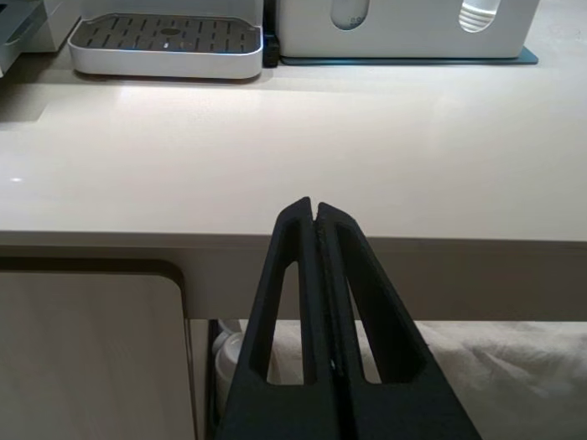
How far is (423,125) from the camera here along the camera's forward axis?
513mm

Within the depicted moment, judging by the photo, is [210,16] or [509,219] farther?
[210,16]

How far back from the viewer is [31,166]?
41.8 cm

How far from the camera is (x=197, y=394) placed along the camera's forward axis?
1.823 feet

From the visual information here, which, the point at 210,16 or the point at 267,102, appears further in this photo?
the point at 210,16

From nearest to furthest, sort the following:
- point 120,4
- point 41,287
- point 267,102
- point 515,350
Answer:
1. point 41,287
2. point 267,102
3. point 120,4
4. point 515,350

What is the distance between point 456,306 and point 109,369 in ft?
0.982

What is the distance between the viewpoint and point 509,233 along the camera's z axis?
40.3cm

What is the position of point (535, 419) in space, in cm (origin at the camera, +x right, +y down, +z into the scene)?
(32.8, 27.3, 74.6)

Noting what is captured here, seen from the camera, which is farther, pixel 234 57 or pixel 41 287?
pixel 234 57

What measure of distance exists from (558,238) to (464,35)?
0.960 ft

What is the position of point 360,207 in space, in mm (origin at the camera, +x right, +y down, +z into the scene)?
(49, -9, 415)

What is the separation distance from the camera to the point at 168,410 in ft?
1.682

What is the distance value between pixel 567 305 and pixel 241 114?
1.062 feet

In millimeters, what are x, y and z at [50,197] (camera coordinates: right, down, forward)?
(-179, -17, 392)

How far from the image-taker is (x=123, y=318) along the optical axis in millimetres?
417

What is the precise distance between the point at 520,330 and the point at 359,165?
1.404 feet

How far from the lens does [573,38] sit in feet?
2.334

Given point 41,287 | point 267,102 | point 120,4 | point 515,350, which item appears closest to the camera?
point 41,287

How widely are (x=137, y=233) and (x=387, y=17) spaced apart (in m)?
0.366

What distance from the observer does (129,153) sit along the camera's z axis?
441mm

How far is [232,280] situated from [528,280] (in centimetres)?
22.9

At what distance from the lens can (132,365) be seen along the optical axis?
461mm
